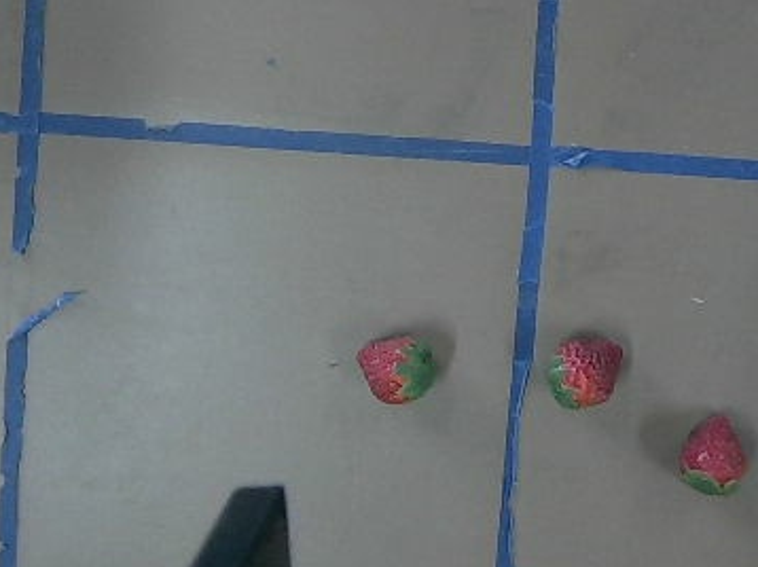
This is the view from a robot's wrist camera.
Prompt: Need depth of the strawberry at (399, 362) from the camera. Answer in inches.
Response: ~17.8 in

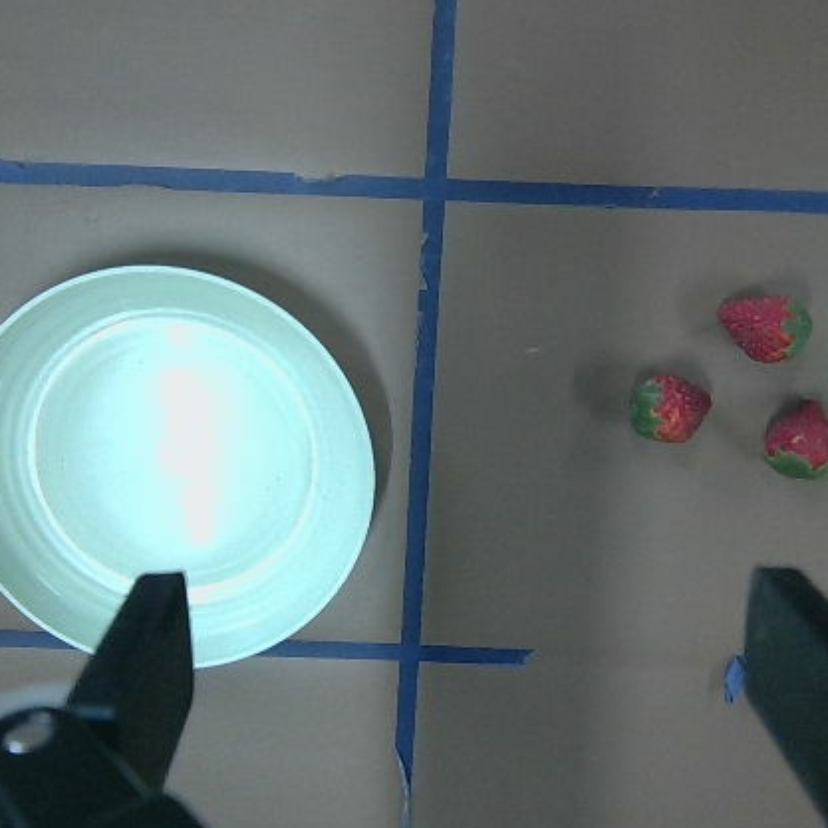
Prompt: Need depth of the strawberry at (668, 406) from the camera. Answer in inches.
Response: ~16.5 in

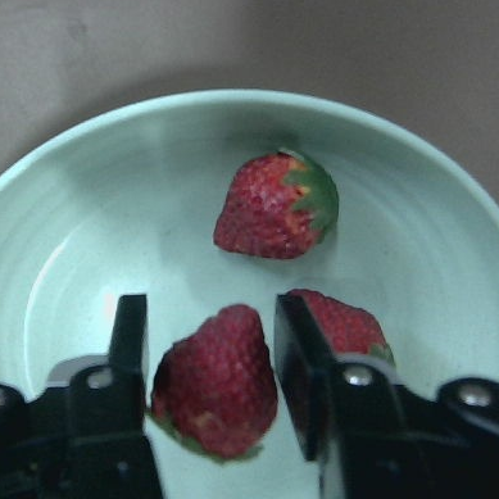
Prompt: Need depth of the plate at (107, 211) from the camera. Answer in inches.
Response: ~7.3 in

